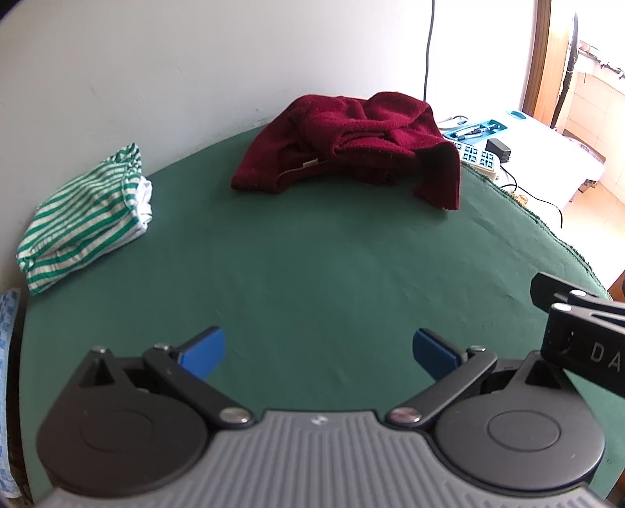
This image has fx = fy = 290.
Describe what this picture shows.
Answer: A two-fingered gripper with blue pads faces a green cloth-covered surface holding a dark red garment and a green-and-white striped one, with a power strip and cables near a white surface behind.
Roughly how far is the folded green-and-white striped garment seen at (83, 219) from the green cloth-covered table seen at (313, 254) in the actual scene? Tell me briefly.
Answer: I'd say 32.8 centimetres.
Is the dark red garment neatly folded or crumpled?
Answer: Crumpled
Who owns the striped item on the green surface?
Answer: The photo can't show who owns it.
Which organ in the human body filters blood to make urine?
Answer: The kidneys filter blood to make urine.
